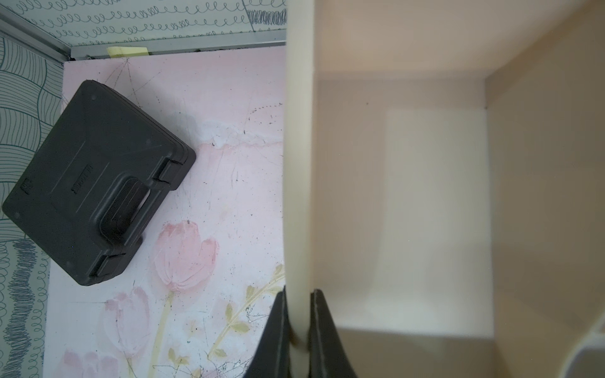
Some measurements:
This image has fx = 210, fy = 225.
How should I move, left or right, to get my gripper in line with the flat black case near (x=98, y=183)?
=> My answer: left.
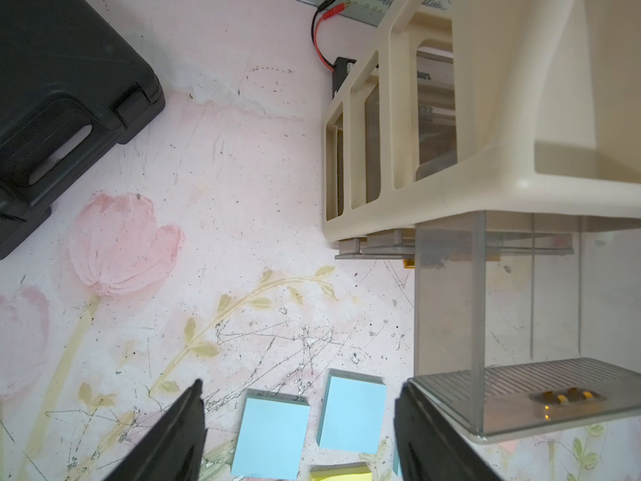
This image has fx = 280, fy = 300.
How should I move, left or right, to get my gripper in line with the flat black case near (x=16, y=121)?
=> My answer: left.
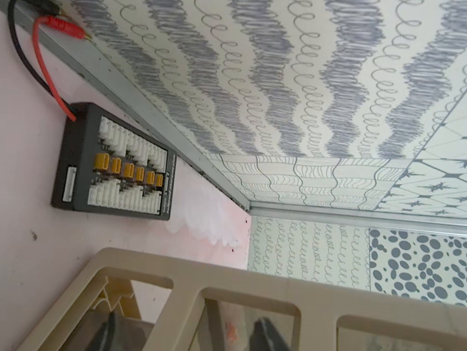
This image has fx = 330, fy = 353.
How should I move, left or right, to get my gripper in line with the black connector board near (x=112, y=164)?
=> My answer: left.
